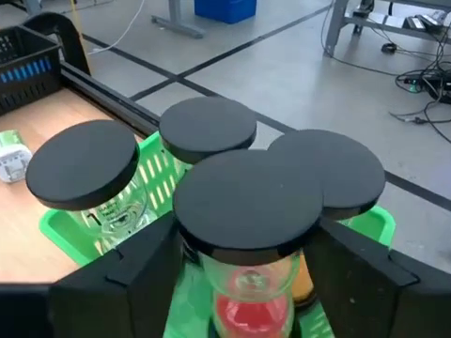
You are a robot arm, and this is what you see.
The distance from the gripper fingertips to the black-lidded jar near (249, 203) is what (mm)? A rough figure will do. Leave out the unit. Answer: 26
